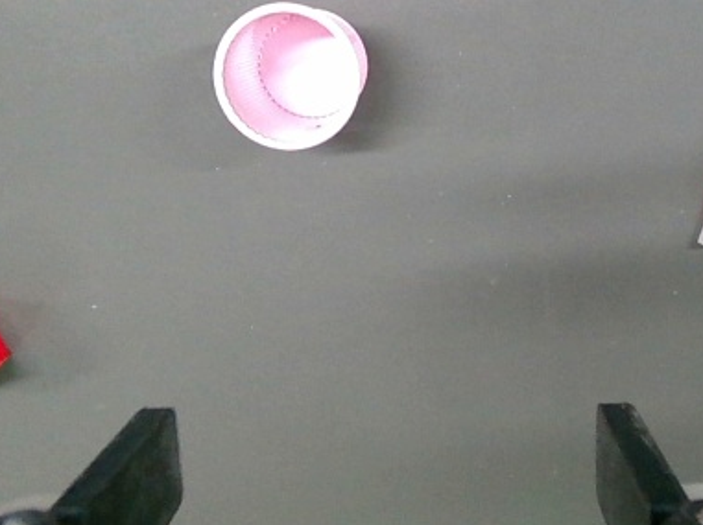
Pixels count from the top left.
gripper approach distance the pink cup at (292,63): 37 cm.
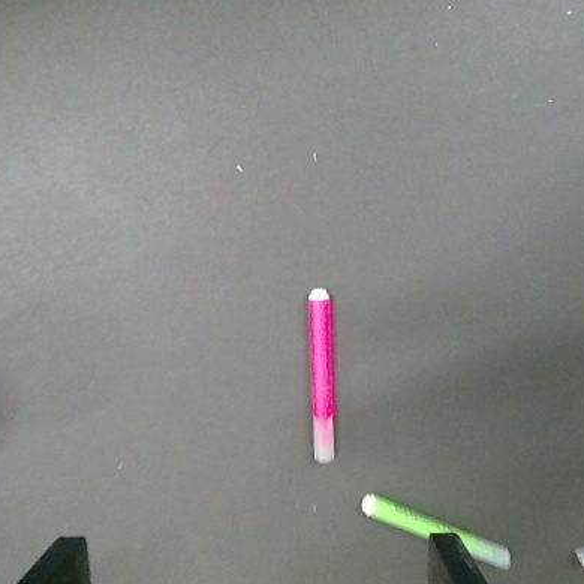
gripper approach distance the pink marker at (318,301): 27 cm.
